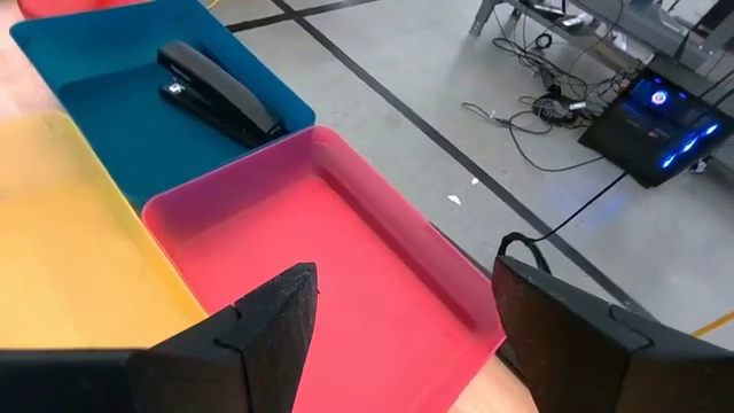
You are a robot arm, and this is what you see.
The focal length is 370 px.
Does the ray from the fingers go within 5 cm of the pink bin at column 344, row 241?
No.
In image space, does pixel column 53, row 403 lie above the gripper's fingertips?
No.
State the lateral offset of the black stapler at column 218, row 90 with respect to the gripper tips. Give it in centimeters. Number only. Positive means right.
-16.6
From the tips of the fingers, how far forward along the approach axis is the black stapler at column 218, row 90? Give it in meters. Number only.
0.303
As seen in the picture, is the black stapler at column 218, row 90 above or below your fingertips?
Above.
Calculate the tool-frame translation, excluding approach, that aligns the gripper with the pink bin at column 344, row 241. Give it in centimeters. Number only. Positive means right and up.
(-3.5, -10.6)
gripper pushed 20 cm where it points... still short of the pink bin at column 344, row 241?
Yes.
